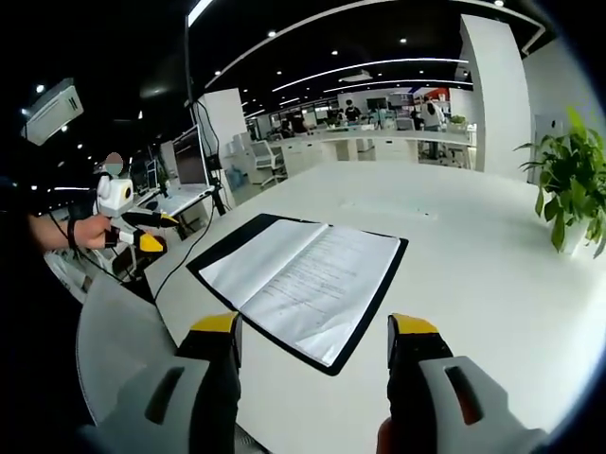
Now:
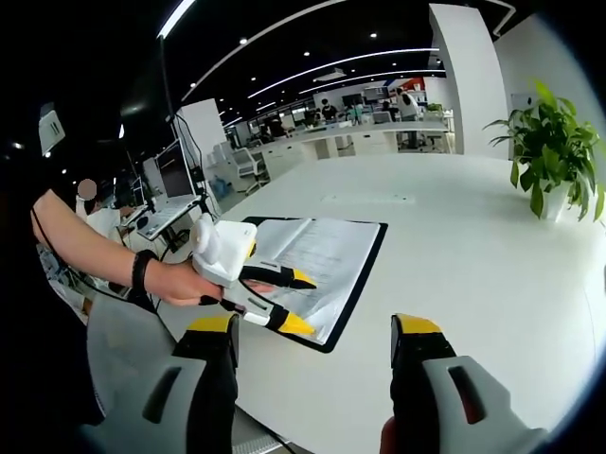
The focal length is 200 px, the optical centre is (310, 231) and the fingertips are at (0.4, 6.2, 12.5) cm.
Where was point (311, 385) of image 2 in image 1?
[313, 406]
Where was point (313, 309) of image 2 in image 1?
[323, 327]
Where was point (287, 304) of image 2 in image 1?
[295, 316]
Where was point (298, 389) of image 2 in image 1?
[298, 408]
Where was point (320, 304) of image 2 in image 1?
[330, 322]
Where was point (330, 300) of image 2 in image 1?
[342, 318]
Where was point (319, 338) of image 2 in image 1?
[325, 358]
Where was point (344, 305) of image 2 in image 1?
[356, 326]
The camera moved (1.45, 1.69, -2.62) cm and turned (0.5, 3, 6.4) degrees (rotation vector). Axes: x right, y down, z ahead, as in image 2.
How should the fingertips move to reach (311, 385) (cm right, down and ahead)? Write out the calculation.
Same point in image 1: (313, 406)
Lens distortion: too large to triangulate
Depth: about 19.2 cm
Right of the camera: about 0.1 cm
Down from the camera: about 18.9 cm
From the fingertips = (right, down, depth) - fingertips = (0.1, 18.9, 19.2) - (0.4, 6.2, 12.5) = (-0.3, 12.7, 6.7) cm
Between the fingers? no
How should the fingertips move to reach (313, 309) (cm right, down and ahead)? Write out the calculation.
Same point in image 1: (323, 327)
Lens distortion: too large to triangulate
Depth: about 28.1 cm
Right of the camera: about 0.4 cm
Down from the camera: about 11.7 cm
From the fingertips = (right, down, depth) - fingertips = (0.4, 11.7, 28.1) - (0.4, 6.2, 12.5) = (0.0, 5.5, 15.6) cm
Between the fingers? no
